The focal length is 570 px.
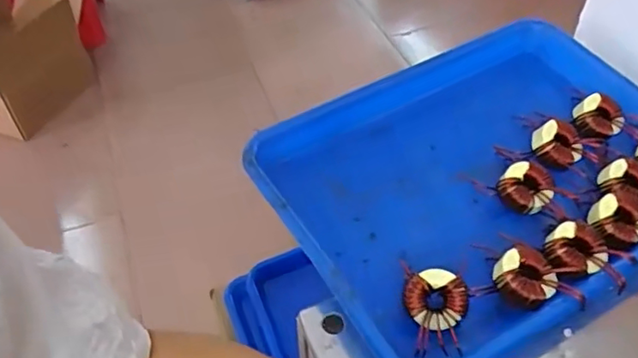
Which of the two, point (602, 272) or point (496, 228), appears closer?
point (602, 272)

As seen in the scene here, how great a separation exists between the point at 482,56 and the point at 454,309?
0.277 m

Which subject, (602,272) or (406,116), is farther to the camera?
(406,116)

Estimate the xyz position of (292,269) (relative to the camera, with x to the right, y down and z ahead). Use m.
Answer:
(-0.037, 0.129, 0.811)

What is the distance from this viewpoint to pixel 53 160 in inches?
74.60

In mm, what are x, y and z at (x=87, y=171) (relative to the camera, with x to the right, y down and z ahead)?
(-774, -24, 1908)

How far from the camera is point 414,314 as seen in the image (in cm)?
37.4

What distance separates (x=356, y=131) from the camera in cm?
51.2

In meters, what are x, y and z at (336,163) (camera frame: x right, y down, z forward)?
(0.016, -0.014, 0.505)

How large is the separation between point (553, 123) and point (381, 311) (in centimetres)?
22.4

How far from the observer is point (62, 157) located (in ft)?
6.226

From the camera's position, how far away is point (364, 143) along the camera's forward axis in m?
0.512

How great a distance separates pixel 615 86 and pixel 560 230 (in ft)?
0.695

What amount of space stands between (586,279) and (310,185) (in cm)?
23.0

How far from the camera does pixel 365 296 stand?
401 mm

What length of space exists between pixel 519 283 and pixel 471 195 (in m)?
0.111

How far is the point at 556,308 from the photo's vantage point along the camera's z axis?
364 millimetres

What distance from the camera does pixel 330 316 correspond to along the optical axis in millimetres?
398

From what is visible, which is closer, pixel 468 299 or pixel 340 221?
pixel 468 299

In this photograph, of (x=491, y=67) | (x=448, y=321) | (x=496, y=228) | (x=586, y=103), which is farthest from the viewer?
(x=491, y=67)

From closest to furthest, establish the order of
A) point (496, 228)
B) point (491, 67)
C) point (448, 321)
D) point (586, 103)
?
point (448, 321) → point (496, 228) → point (586, 103) → point (491, 67)

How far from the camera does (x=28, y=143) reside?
6.180ft

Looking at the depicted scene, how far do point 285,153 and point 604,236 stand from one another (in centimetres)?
25.7
